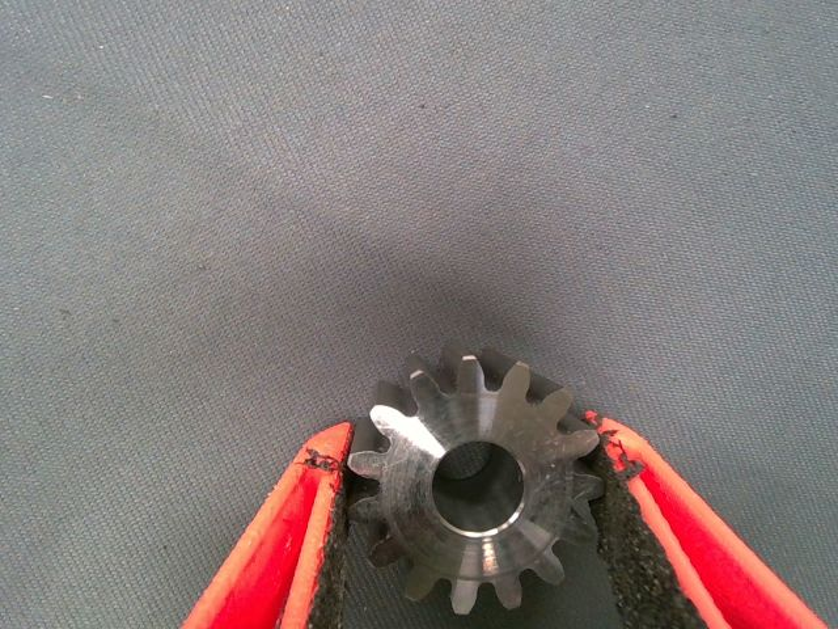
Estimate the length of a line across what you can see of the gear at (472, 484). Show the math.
Real span ≈ 4.0 cm
Edges: (348, 462), (587, 506)
Span in pixels = √((587 - 348)² + (506 - 462)²) = 243 px
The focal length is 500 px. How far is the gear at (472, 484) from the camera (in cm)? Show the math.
Depth = focal length × real span / span in pixels = 500 × 4.0 / 243 = 8.2 cm
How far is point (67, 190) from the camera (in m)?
0.093
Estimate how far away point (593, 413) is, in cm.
9.8
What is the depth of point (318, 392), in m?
0.100
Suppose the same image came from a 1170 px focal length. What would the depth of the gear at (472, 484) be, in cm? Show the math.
Depth = focal length × real span / span in pixels = 1170 × 4.0 / 243 = 19.3 cm
